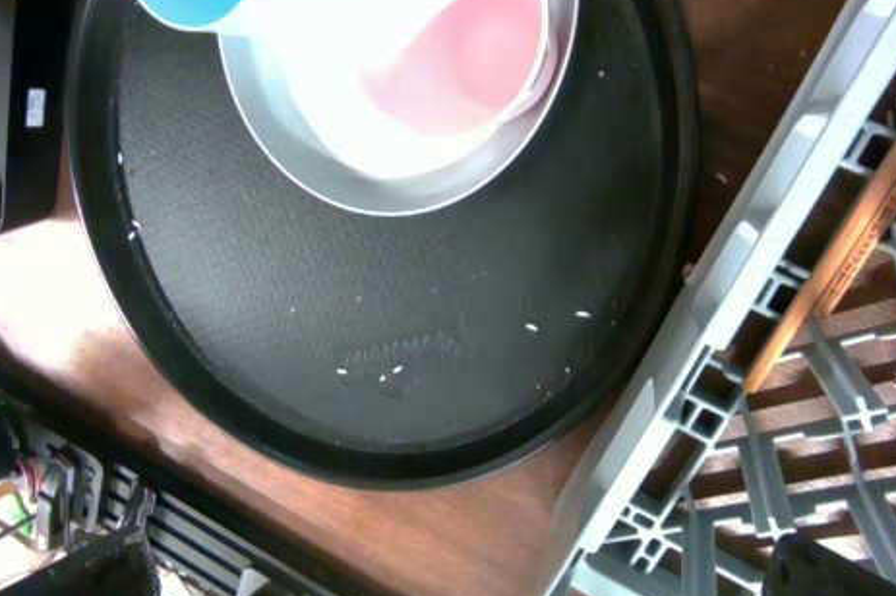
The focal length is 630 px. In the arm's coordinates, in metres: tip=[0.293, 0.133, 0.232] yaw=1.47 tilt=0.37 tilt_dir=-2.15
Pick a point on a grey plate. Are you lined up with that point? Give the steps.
Grey plate: pixel (382, 198)
Where the gripper would land: (609, 284)
Gap right in the image ≈ -0.118 m
Gap up in the image ≈ 0.041 m
Image right, in the arm's axes = (cos(yaw), sin(yaw)) = (cos(1.47), sin(1.47)) = (0.101, 0.995)
Image up, in the arm's axes = (-sin(yaw), cos(yaw)) = (-0.995, 0.101)
Move = gap right × image right + gap up × image up = -0.118 × (0.101, 0.995) + 0.041 × (-0.995, 0.101) = (-0.053, -0.113) m
Goal = tip + move = (0.293, 0.133) + (-0.053, -0.113) = (0.240, 0.020) m
Length of the move = √((-0.053)² + (-0.113)²) = 0.125 m
Lined up (within 0.02 m)? 0.125 ≥ 0.02, so no
